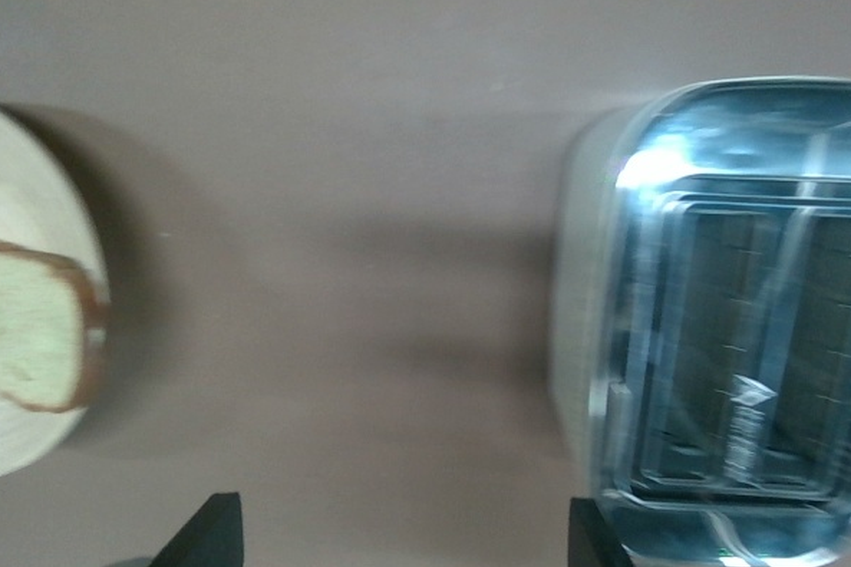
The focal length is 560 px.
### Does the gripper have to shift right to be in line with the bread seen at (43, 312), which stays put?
No.

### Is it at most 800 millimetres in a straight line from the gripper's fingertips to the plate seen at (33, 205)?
Yes.

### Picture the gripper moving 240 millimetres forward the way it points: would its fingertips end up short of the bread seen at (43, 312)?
Yes.

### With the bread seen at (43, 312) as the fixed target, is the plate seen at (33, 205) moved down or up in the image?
Down.

